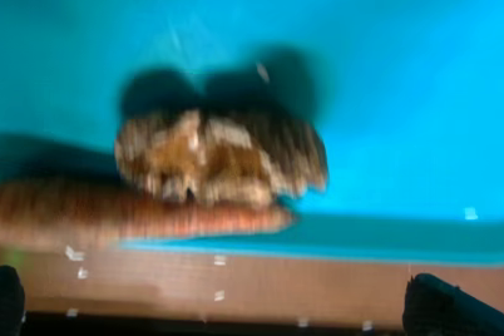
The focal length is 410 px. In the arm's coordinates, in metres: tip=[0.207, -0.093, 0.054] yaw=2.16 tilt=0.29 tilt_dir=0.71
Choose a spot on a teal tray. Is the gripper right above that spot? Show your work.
Teal tray: at (424, 29)
Going straight down, the gripper lands at: (207, 155)
Gap right in the image ~ 0.065 m
Gap up in the image ~ 0.032 m
Image right, in the arm's axes = (cos(yaw), sin(yaw)) = (cos(2.16), sin(2.16)) = (-0.556, 0.831)
Image up, in the arm's axes = (-sin(yaw), cos(yaw)) = (-0.831, -0.556)
Move = gap right * image right + gap up * image up = 0.065 * (-0.556, 0.831) + 0.032 * (-0.831, -0.556) = (-0.063, 0.036) m
Target = tip + move = (0.207, -0.093) + (-0.063, 0.036) = (0.144, -0.057) m
Length of the move = sqrt((-0.063)**2 + 0.036**2) = 0.073 m
Lined up (within 0.02 m)? 0.073 >= 0.02, so no
